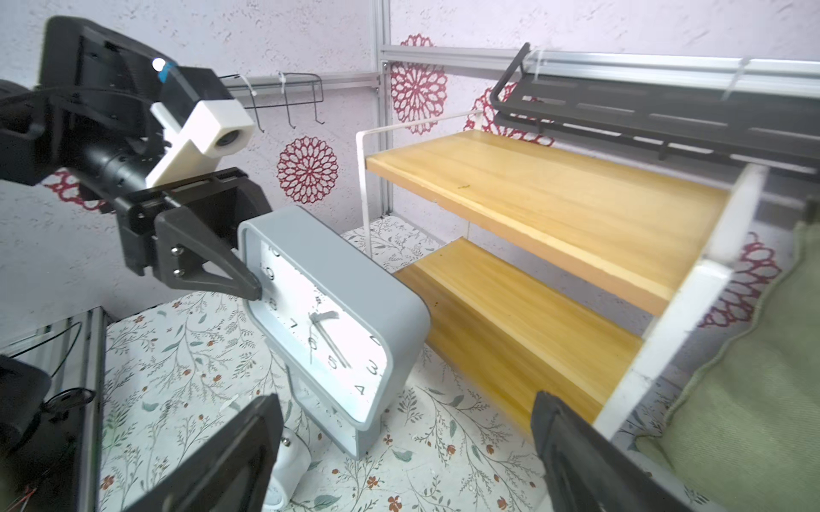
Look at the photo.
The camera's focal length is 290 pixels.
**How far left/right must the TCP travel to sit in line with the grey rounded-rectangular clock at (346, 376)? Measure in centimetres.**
4.3 left

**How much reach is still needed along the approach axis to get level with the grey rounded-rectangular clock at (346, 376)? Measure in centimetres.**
7.8

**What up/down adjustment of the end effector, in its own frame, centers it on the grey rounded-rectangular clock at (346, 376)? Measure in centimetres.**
7.3 down

